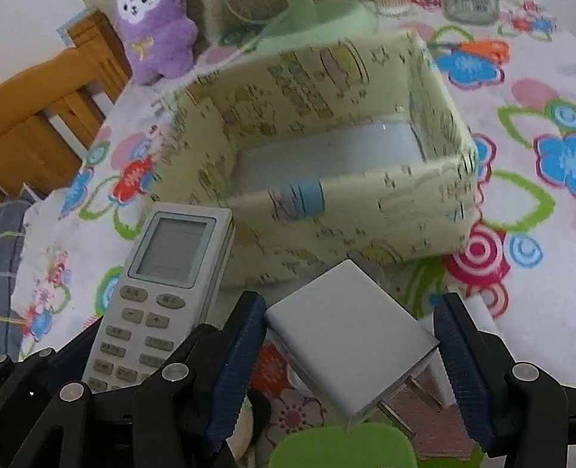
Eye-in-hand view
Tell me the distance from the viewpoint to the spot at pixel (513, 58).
12.9 inches.

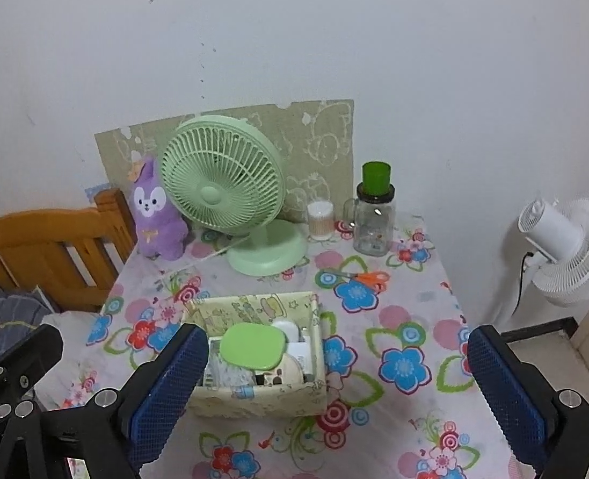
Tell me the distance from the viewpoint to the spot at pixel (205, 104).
24.5 inches.

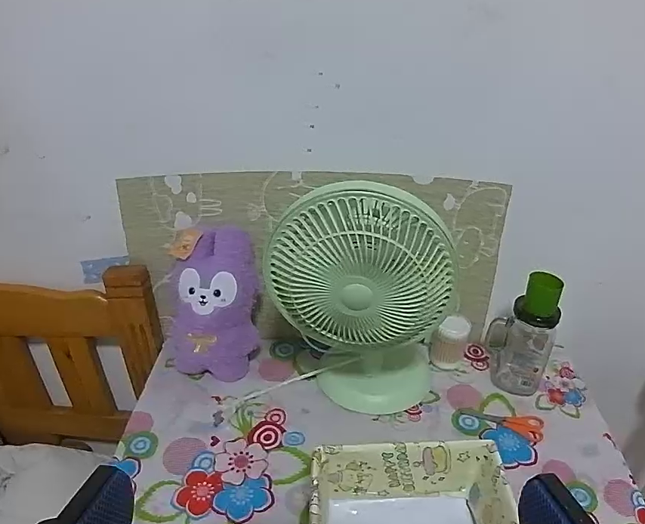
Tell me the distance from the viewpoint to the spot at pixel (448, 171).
25.8 inches.

